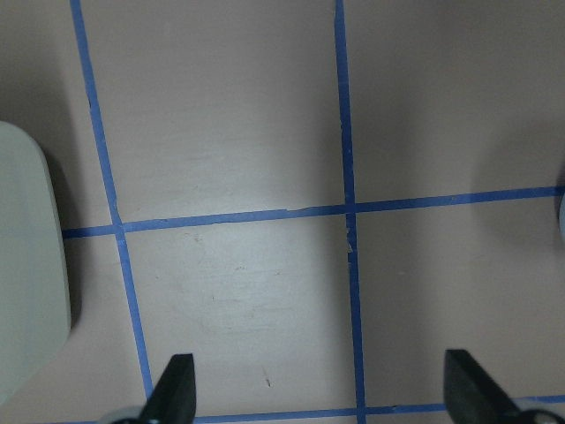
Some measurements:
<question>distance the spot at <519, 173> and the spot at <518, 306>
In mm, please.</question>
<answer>142 mm</answer>
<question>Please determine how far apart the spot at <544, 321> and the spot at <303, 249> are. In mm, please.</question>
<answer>269 mm</answer>
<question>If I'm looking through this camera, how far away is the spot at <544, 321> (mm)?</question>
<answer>434 mm</answer>
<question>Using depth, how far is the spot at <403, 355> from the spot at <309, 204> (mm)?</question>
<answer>200 mm</answer>
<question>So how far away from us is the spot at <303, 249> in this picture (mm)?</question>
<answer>425 mm</answer>
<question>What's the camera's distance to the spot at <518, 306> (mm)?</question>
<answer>431 mm</answer>
